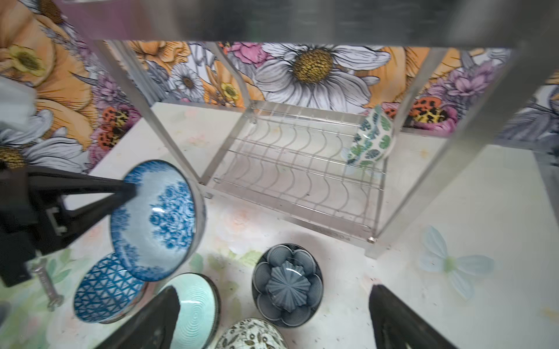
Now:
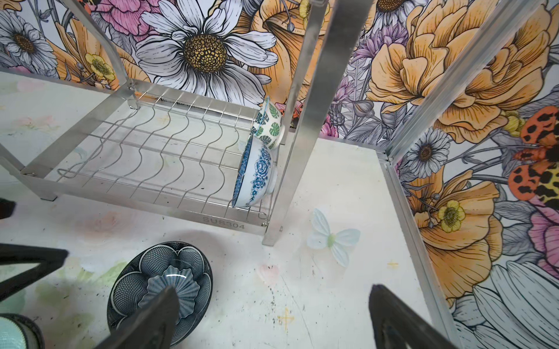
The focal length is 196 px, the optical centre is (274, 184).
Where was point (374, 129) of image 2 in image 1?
[534, 122]
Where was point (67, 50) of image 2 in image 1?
[210, 82]
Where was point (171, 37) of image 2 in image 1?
[283, 59]
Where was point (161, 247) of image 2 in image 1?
[282, 246]
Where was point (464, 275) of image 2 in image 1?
out of view
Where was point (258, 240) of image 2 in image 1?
[361, 251]
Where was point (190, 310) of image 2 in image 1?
[303, 300]
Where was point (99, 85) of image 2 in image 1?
[228, 105]
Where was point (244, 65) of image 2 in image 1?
[349, 70]
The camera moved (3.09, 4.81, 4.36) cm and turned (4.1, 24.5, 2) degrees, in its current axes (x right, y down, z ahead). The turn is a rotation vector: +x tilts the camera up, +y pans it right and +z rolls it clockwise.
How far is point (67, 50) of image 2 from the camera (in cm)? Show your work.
Same point in image 1: (210, 82)
Lens distortion: small, but non-square pixels can throw off triangulation
Estimated depth ~ 48.4 cm
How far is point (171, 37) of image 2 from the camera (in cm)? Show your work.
Same point in image 1: (283, 59)
Lens distortion: small, but non-square pixels can throw off triangulation
Estimated depth ~ 44.3 cm
